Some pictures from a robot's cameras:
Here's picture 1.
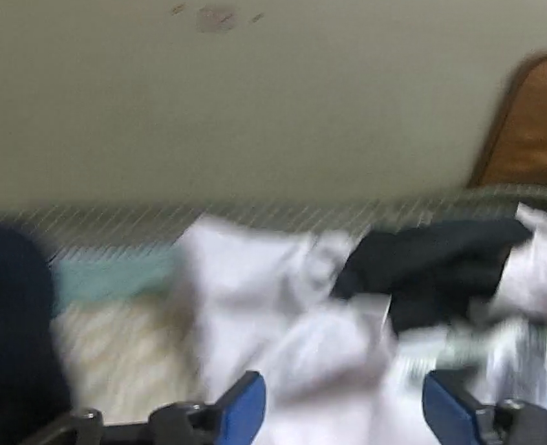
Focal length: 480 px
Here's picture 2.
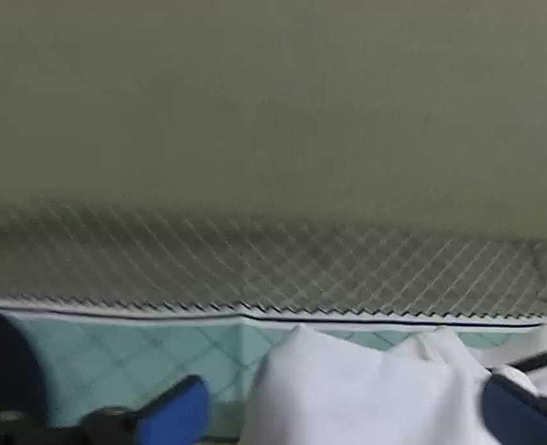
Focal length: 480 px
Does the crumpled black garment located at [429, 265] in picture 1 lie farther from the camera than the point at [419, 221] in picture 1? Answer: no
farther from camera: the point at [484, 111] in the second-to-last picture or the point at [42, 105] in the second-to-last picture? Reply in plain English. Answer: It would be the point at [484, 111] in the second-to-last picture.
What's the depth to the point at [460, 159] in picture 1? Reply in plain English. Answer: The depth is 55.2 cm.
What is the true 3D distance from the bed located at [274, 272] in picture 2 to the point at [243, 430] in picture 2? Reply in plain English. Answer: Around 13.1 cm.
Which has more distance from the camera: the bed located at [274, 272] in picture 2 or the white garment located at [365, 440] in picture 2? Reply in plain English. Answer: The bed.
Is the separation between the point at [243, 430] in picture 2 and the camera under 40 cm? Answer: yes
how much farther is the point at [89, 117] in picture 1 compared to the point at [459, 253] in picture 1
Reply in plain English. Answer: Around 9.5 cm, I think.
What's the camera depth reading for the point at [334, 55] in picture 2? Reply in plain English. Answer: I'd estimate 26.6 cm.
